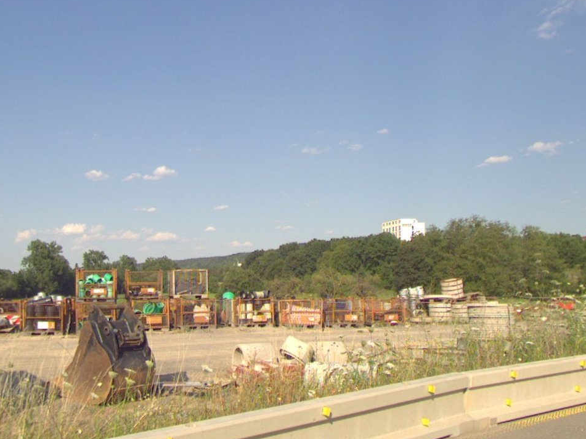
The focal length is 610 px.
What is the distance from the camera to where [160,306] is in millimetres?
19473

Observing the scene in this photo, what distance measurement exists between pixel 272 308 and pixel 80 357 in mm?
13250

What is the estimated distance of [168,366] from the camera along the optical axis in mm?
10735

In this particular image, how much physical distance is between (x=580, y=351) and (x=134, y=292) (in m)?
14.9

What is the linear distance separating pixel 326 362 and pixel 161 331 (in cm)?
1096

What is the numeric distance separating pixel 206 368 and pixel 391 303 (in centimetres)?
1345

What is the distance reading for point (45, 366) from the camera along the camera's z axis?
1050 centimetres

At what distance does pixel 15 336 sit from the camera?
16.7 metres

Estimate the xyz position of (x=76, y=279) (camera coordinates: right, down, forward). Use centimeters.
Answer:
(-661, 175, 1795)

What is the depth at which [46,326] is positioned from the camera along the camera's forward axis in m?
17.4

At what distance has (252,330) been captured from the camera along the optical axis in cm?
1909

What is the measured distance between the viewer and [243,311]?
20.3 meters

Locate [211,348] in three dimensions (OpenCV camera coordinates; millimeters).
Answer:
(-1877, 2854, 13845)

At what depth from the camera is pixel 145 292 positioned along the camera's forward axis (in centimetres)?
2007

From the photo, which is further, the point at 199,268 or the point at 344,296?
the point at 344,296

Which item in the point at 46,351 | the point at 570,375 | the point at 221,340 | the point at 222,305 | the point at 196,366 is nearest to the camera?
the point at 570,375

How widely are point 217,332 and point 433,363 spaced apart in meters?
10.7

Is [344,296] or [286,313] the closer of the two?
[286,313]

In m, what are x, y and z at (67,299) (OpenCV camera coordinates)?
(-7.28, 2.47, 18.83)

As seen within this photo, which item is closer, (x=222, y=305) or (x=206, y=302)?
(x=206, y=302)

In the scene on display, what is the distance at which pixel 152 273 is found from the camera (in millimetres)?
20136

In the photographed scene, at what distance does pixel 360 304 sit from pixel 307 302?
6.71 feet

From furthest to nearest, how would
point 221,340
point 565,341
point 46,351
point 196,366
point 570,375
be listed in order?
point 221,340
point 46,351
point 196,366
point 565,341
point 570,375
